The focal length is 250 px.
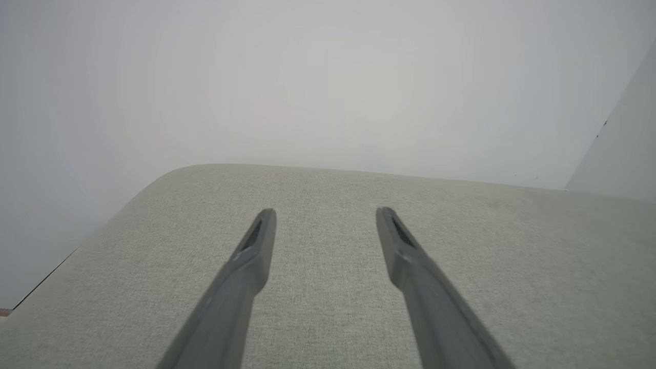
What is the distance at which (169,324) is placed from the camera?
0.212 m

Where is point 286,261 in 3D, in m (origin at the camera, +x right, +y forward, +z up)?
(-0.041, 0.274, -0.094)

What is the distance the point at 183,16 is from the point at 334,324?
56.0 centimetres

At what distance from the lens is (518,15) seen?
0.478m

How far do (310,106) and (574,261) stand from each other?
1.656 feet

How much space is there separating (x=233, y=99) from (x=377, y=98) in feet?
1.048

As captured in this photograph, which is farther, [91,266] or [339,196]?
[339,196]

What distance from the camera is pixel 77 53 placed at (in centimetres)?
46.1

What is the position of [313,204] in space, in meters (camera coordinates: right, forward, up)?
(-0.014, 0.363, -0.041)

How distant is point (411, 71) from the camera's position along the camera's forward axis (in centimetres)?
53.4

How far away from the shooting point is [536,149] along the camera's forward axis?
630mm

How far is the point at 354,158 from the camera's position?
633 mm

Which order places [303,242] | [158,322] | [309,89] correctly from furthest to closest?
1. [309,89]
2. [303,242]
3. [158,322]

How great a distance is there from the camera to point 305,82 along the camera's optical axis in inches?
21.22

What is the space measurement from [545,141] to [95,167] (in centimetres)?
111.4

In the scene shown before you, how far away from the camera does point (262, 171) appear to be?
0.441 m

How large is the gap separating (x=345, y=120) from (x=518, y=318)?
466 mm

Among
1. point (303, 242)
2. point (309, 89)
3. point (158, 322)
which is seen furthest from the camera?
point (309, 89)

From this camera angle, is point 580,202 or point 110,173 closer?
point 580,202

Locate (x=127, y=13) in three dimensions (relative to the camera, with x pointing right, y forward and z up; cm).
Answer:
(-35.7, 44.2, 29.8)

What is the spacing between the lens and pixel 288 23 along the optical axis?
18.98 inches

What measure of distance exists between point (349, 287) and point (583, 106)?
750 mm

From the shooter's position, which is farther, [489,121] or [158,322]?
[489,121]
